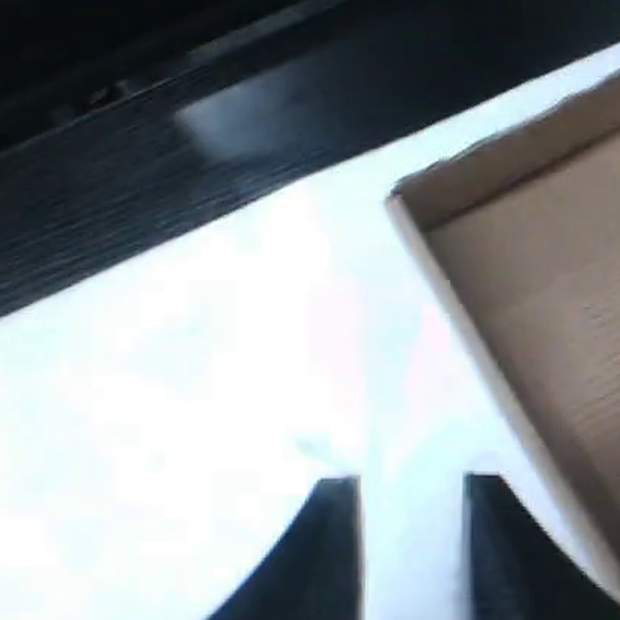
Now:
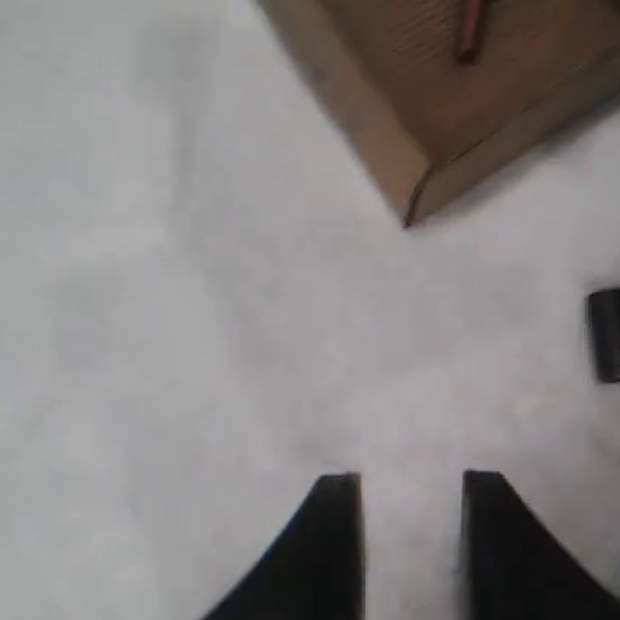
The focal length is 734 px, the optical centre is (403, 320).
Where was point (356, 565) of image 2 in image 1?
on the gripper
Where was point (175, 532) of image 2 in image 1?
out of view
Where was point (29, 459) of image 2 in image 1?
out of view
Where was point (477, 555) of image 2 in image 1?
on the gripper
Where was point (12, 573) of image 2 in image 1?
out of view
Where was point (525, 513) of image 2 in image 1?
on the gripper
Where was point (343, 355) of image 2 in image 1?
out of view
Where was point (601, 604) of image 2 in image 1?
on the gripper
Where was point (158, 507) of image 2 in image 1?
out of view
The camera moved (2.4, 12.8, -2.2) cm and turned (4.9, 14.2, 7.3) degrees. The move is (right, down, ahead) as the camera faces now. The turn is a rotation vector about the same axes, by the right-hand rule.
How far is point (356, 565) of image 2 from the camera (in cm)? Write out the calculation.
Match in image 1: it moves with the camera, so can't triangulate
Depth by eye: about 10.5 cm
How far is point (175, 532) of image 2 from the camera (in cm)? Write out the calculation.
Match in image 1: out of view, so can't triangulate
Depth by eye: about 25.3 cm
